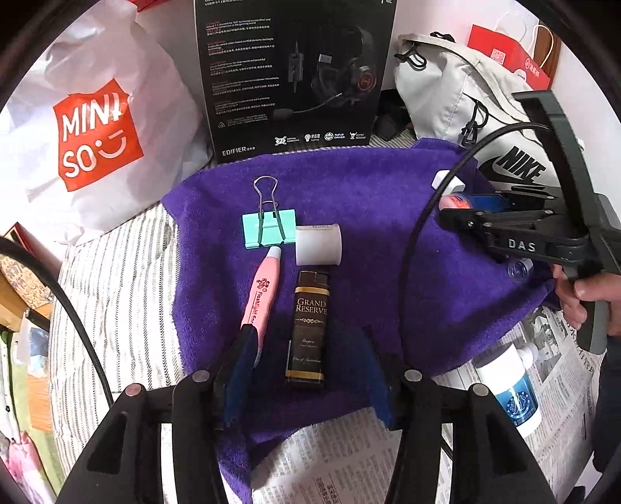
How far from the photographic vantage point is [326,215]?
0.686ft

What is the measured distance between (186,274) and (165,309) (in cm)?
5.0

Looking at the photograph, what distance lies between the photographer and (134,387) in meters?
0.062

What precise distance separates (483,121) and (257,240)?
1.007 feet

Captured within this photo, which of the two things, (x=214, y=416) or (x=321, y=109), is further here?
(x=321, y=109)

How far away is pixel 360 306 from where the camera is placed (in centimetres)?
16.4

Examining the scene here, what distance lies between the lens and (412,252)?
0.613 ft

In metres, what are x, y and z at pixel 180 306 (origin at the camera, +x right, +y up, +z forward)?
(-0.074, -0.022, 0.124)

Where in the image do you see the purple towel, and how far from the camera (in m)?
(369, 201), 0.222 m

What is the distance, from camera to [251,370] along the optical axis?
0.100 meters

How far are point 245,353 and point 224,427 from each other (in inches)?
1.44

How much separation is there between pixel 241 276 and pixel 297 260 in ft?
0.147

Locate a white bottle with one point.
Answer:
(508, 387)

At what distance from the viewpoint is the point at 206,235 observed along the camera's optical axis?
0.166 meters

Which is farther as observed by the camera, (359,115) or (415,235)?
(359,115)

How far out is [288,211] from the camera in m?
0.181

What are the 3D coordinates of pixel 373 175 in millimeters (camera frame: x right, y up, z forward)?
(72, 101, 235)

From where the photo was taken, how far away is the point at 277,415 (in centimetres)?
9.6

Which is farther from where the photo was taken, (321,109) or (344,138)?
(344,138)
